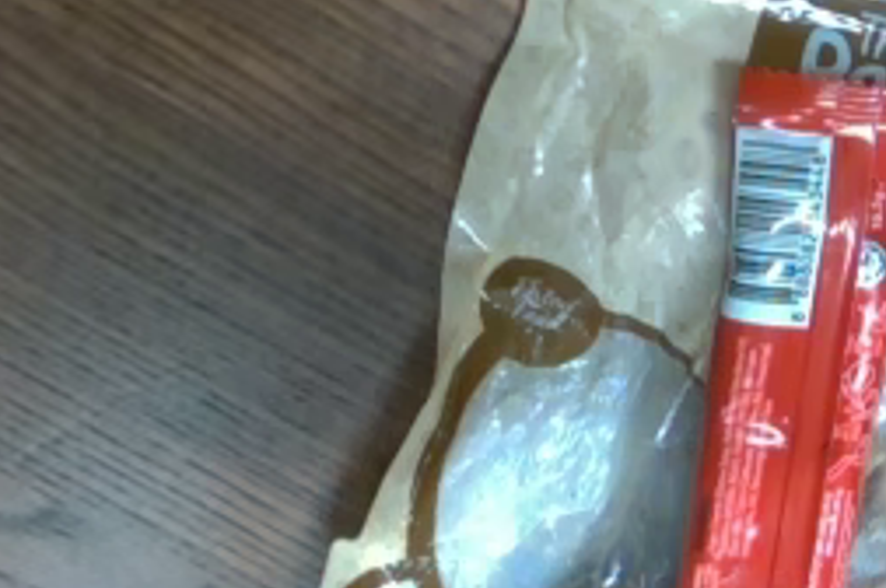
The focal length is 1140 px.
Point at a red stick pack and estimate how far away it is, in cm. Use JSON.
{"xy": [831, 138], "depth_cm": 18.6}
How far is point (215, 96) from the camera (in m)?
0.22
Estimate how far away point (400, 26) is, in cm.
21.9
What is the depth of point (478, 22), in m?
0.22
